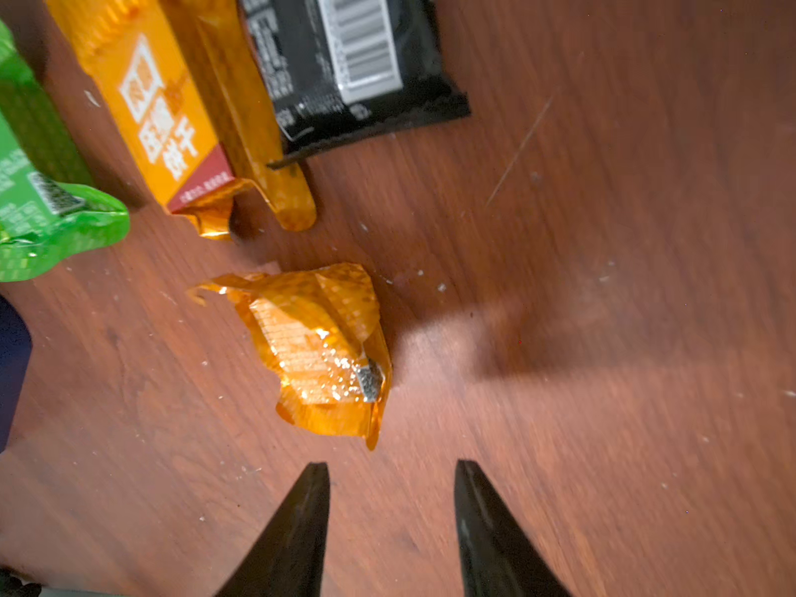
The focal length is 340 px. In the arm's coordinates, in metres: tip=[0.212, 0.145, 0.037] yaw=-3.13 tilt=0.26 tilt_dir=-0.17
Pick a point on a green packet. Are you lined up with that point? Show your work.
Green packet: pixel (3, 146)
Going straight down, the gripper lands at: (421, 411)
Offset right in the image ~ -0.134 m
Offset up in the image ~ 0.083 m
Image right, in the arm's axes = (cos(yaw), sin(yaw)) = (cos(-3.13), sin(-3.13)) = (-1.000, -0.012)
Image up, in the arm's axes = (-sin(yaw), cos(yaw)) = (0.012, -1.000)
Move = offset right * image right + offset up * image up = -0.134 * (-1.000, -0.012) + 0.083 * (0.012, -1.000) = (0.135, -0.081) m
New position = tip + move = (0.212, 0.145) + (0.135, -0.081) = (0.347, 0.064) m
Length of the move = sqrt(0.135**2 + (-0.081)**2) = 0.157 m
Lined up (within 0.02 m)? 0.157 >= 0.02, so no
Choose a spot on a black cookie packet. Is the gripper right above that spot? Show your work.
Black cookie packet: pixel (358, 81)
Going straight down, the gripper lands at: (421, 411)
Offset right in the image ~ -0.012 m
Offset up in the image ~ 0.095 m
Image right, in the arm's axes = (cos(yaw), sin(yaw)) = (cos(-3.13), sin(-3.13)) = (-1.000, -0.012)
Image up, in the arm's axes = (-sin(yaw), cos(yaw)) = (0.012, -1.000)
Move = offset right * image right + offset up * image up = -0.012 * (-1.000, -0.012) + 0.095 * (0.012, -1.000) = (0.013, -0.095) m
New position = tip + move = (0.212, 0.145) + (0.013, -0.095) = (0.225, 0.050) m
Length of the move = sqrt(0.013**2 + (-0.095)**2) = 0.096 m
Lined up (within 0.02 m)? 0.096 >= 0.02, so no
